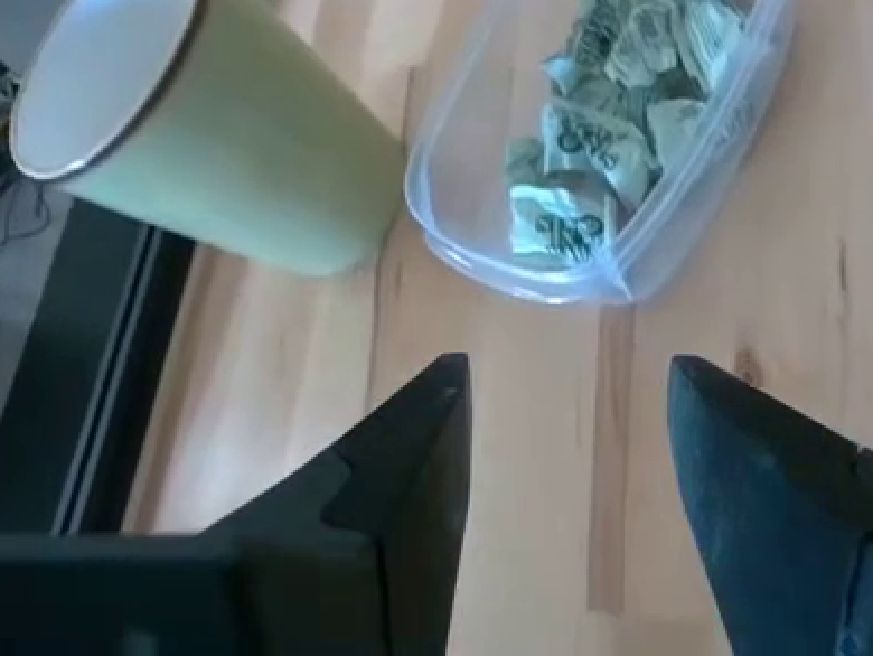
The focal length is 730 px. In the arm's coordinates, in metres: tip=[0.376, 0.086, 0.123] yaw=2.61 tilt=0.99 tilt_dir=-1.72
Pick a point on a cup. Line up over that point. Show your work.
Cup: pixel (189, 119)
Spot straight below the gripper: (753, 521)
Offset right in the picture ≈ -0.124 m
Offset up in the picture ≈ 0.109 m
Picture right, in the arm's axes = (cos(yaw), sin(yaw)) = (cos(2.61), sin(2.61)) = (-0.862, 0.507)
Picture up, in the arm's axes = (-sin(yaw), cos(yaw)) = (-0.507, -0.862)
Move = offset right * picture right + offset up * picture up = -0.124 * (-0.862, 0.507) + 0.109 * (-0.507, -0.862) = (0.052, -0.157) m
Goal = tip + move = (0.376, 0.086) + (0.052, -0.157) = (0.428, -0.071) m
Distance to move = sqrt(0.052^2 + (-0.157)^2) = 0.165 m
Lined up already (within 0.02 m)? 0.165 >= 0.02, so no
